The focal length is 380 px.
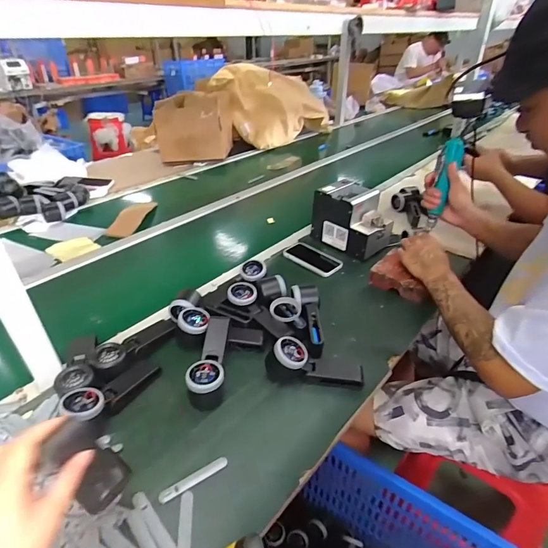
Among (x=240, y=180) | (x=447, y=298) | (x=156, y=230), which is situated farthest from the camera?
(x=240, y=180)

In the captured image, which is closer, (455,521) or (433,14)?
(455,521)

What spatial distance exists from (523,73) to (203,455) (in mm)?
707

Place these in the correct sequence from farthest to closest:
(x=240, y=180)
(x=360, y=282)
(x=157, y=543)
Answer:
(x=240, y=180), (x=360, y=282), (x=157, y=543)

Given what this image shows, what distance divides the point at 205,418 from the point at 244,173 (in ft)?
4.96

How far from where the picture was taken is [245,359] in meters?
0.68

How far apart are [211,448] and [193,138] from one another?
1.36 metres

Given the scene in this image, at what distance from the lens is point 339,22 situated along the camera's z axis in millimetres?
924

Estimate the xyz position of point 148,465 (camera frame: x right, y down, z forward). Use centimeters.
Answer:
(-17.4, 26.5, 51.9)

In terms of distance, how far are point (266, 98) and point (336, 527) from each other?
5.822ft

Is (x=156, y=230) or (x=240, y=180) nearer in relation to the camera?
(x=156, y=230)

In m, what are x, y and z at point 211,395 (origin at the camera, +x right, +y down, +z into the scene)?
(-0.105, 0.203, 0.626)

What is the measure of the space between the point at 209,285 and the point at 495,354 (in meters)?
0.59

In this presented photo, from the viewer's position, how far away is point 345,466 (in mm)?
945

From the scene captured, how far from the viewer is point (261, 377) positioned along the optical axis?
2.161 ft

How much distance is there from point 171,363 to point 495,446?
66.3cm

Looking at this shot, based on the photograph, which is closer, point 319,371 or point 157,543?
point 157,543

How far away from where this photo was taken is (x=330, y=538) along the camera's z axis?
39.92 inches

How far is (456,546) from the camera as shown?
2.880ft

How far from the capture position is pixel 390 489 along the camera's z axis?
0.86 m

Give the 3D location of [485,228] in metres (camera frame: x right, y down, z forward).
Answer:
(0.486, -0.104, 0.862)

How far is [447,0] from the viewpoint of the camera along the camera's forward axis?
1292mm

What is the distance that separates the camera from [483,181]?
1.30 m
